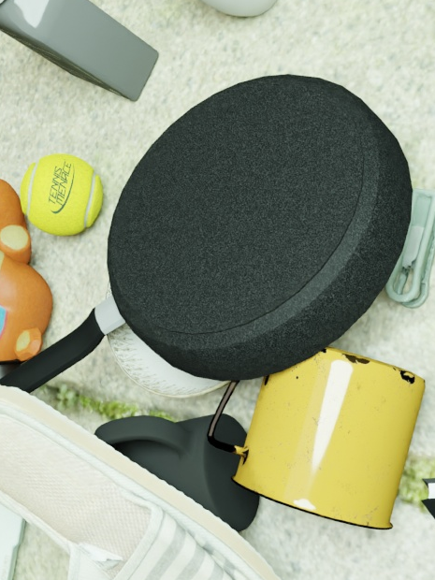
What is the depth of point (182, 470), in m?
0.534
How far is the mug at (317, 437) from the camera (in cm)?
52.3
